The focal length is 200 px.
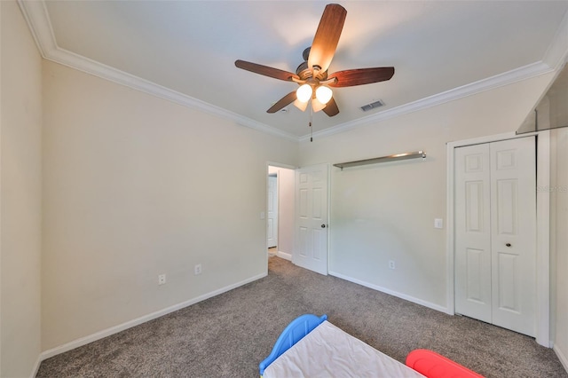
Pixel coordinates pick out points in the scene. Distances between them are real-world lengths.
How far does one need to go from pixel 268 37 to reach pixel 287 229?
11.8 ft

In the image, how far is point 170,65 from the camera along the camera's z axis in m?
2.00

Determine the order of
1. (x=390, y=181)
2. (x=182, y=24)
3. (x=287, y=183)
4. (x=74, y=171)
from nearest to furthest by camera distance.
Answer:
(x=182, y=24)
(x=74, y=171)
(x=390, y=181)
(x=287, y=183)

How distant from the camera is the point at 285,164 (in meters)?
3.93

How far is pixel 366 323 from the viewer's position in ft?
7.49

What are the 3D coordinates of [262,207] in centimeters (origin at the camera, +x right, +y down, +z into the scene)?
(-38, 32, 354)

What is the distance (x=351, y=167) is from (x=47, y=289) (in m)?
3.76

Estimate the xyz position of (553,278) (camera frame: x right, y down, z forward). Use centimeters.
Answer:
(246, 82, 187)

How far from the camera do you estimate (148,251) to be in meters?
2.31

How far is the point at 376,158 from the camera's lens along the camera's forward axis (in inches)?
116

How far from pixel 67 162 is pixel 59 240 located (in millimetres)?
705

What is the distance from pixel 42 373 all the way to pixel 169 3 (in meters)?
2.95

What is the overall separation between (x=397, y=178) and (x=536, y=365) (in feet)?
6.78

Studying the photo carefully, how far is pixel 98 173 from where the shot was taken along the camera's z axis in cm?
201

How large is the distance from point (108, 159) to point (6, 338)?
1.47 meters

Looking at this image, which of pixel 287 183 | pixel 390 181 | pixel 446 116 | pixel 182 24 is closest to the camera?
pixel 182 24

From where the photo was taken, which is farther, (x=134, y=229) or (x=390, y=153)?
(x=390, y=153)

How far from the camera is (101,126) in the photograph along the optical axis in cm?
204

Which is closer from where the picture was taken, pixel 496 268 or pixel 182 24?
pixel 182 24

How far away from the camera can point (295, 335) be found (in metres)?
1.42

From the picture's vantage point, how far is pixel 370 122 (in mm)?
3158

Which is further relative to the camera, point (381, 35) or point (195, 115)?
point (195, 115)

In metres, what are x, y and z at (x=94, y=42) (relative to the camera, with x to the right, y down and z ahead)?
(-1.60, -1.24, 1.72)
